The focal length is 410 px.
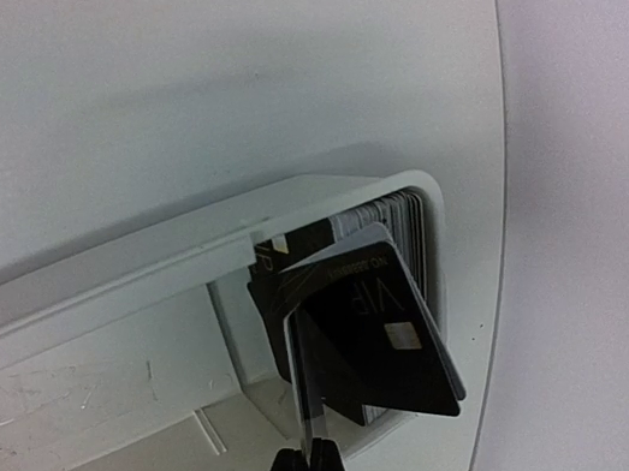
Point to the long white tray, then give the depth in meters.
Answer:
(104, 292), 0.091 meters

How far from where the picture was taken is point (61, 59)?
112mm

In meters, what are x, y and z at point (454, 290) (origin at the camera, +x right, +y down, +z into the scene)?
(0.090, 0.034, 0.254)

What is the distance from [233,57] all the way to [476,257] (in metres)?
0.198

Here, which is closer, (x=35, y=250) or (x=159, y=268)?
(x=159, y=268)

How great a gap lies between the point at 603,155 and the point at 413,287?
21.6 cm

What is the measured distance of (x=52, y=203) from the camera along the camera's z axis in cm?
12.1

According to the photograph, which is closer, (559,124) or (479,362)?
(559,124)

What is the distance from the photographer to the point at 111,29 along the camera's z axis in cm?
11.8

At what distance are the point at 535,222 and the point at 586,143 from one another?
0.238 feet

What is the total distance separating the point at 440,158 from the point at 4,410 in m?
0.242

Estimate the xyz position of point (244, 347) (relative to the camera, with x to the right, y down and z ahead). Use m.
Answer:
(-0.031, 0.050, 0.176)

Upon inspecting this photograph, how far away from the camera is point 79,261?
0.119 metres

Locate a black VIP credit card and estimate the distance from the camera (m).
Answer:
(391, 340), 0.101 m

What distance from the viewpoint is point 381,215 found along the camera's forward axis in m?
0.132

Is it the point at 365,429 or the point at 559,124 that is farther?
the point at 559,124

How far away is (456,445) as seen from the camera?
322 mm

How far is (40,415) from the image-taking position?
0.423 ft

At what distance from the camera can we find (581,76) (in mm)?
213
